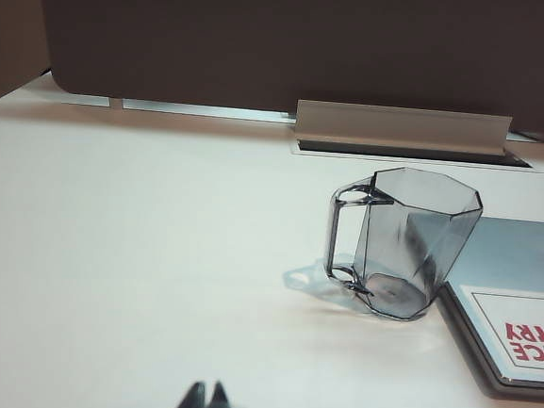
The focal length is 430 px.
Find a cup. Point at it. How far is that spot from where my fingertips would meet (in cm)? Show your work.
Where the fingertips would meet: pixel (208, 398), depth ≈ 9.5 cm
Cup: pixel (421, 216), depth ≈ 28.9 cm
Forward = object depth - fingertip depth = 28.9 - 9.5 = 19.4 cm
Right of the fingertips ≈ 12.5 cm
Down from the fingertips ≈ -4.5 cm
Distance = sqrt(forward^2 + right^2 + down^2) = sqrt(19.4^2 + 12.5^2 + (-4.5)^2) = 23.5 cm
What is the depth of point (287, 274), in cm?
38.3
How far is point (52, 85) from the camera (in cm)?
84.4
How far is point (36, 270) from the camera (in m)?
0.358
